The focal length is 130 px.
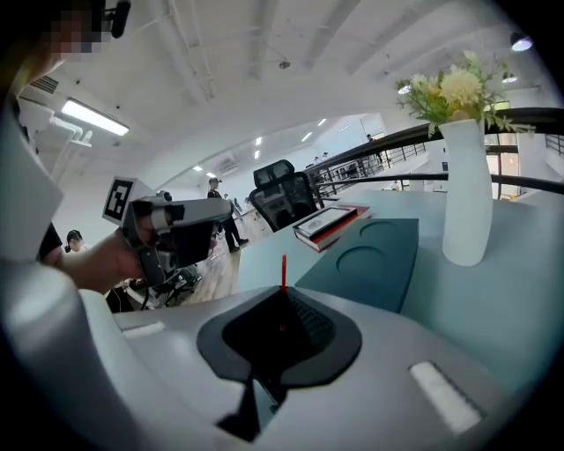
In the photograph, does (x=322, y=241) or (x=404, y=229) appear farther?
(x=322, y=241)

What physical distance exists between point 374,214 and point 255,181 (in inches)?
34.41

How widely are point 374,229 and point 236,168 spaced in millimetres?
5381

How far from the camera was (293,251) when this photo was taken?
462 millimetres

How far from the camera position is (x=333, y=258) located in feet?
0.769

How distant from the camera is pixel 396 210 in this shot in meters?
0.397

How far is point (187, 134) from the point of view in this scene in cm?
219.0

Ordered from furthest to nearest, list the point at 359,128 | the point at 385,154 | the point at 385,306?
1. the point at 359,128
2. the point at 385,154
3. the point at 385,306

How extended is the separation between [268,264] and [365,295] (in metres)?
0.348

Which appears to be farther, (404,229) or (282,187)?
(282,187)

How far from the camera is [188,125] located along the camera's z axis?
213.9 cm

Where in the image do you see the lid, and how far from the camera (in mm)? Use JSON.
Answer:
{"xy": [374, 258], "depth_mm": 189}

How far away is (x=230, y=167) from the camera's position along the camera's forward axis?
471.0 cm

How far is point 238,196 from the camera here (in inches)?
195.52

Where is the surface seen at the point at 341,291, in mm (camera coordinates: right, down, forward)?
(79, 96, 165)

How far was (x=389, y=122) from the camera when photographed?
3405mm

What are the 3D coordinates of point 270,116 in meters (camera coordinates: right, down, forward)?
(-0.323, -2.431, 2.573)

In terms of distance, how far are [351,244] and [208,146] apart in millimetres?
3254
